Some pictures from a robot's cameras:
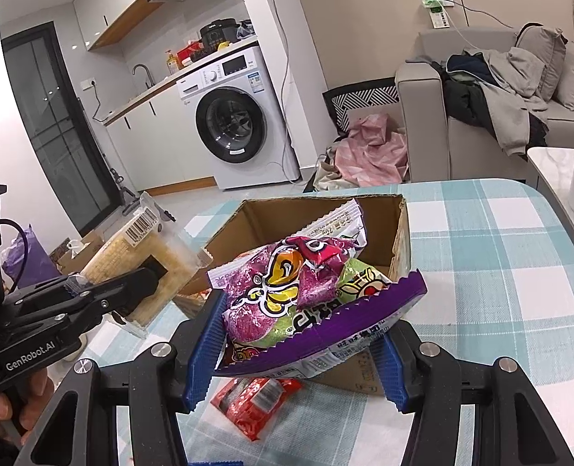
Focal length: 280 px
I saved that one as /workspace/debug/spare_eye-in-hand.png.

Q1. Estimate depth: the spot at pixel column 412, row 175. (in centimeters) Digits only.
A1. 119.1

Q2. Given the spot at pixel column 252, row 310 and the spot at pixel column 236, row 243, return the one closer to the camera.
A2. spot at pixel column 252, row 310

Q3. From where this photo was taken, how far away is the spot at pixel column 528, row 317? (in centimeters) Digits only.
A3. 19.2

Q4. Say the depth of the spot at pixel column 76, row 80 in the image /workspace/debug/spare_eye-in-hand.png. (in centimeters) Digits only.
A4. 181.8

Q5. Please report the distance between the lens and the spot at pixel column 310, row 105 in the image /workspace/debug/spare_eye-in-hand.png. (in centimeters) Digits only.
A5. 150.9

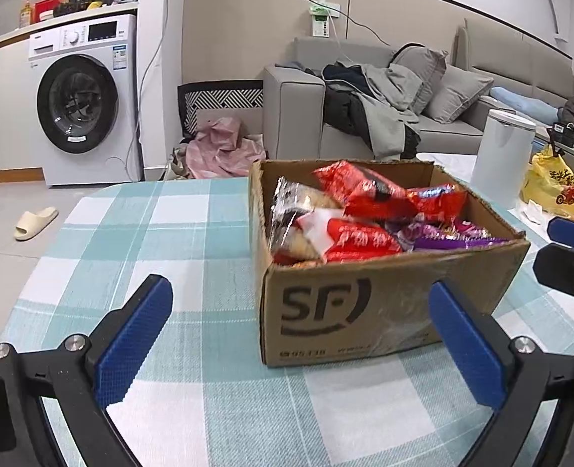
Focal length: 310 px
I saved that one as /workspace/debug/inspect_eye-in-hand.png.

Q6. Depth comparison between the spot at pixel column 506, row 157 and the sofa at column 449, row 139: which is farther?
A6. sofa at column 449, row 139

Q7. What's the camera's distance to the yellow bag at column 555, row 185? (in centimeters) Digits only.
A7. 58.6

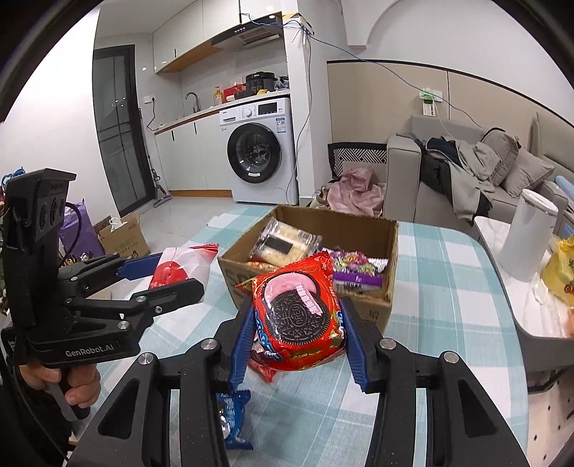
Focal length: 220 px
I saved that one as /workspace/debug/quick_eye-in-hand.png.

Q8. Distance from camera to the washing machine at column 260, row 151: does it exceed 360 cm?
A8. no

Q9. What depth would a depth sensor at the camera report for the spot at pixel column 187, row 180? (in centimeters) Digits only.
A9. 218.3

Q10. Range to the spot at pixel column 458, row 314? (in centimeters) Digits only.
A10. 25.2

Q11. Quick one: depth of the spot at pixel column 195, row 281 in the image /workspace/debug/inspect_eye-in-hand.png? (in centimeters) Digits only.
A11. 29.4

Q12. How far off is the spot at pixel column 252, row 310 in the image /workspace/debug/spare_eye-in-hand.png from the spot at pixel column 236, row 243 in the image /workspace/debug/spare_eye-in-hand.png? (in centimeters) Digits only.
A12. 23.2

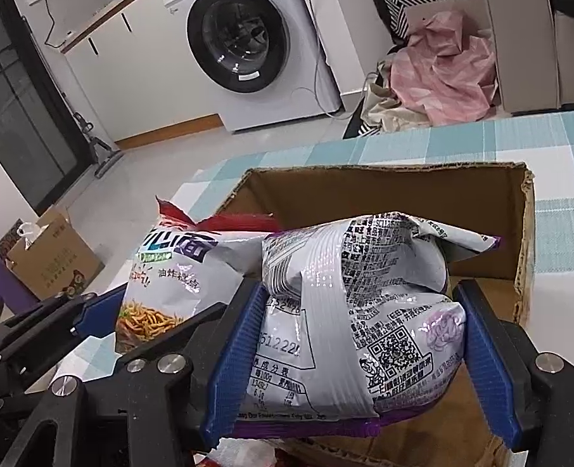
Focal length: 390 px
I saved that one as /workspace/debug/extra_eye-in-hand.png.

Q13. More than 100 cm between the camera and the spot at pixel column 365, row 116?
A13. yes

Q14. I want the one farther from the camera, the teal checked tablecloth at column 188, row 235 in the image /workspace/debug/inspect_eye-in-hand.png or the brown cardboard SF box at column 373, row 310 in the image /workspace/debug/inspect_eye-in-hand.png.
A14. teal checked tablecloth

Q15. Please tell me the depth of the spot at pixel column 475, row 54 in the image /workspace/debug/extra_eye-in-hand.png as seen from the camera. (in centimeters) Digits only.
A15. 130.0

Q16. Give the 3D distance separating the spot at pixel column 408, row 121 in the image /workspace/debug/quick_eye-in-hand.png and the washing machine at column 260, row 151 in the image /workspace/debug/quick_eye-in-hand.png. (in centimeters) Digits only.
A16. 125.8

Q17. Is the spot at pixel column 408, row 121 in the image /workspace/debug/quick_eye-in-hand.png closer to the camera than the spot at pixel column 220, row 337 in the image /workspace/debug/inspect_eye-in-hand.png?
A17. no

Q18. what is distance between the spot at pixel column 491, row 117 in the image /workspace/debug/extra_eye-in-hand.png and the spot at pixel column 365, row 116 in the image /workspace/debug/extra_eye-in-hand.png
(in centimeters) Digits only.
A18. 46.8

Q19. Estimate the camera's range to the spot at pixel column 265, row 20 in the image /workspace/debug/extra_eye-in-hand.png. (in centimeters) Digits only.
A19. 133.8

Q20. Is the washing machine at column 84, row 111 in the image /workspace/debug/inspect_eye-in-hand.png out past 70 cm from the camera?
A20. yes

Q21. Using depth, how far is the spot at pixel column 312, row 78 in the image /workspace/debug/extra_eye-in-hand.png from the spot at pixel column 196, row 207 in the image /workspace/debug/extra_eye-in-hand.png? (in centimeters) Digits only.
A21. 115.8

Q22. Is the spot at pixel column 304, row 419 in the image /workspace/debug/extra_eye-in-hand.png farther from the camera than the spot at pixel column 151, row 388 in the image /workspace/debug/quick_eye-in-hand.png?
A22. yes

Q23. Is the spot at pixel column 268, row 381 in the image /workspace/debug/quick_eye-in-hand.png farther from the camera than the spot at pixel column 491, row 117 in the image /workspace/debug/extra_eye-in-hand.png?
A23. no

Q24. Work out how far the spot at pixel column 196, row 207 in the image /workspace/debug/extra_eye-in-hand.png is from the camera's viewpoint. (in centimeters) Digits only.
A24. 50.6

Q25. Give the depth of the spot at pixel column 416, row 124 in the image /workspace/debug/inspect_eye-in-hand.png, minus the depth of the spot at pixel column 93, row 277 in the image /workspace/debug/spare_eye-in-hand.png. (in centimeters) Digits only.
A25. 116.4

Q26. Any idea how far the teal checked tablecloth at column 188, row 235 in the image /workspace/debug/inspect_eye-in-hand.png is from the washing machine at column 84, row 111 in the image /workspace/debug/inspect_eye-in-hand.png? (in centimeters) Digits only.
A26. 138.9

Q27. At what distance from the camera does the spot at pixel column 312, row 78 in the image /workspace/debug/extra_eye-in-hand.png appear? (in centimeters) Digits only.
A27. 148.3

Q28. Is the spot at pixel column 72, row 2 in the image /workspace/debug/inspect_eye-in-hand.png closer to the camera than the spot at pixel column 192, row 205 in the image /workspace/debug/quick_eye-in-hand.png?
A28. yes

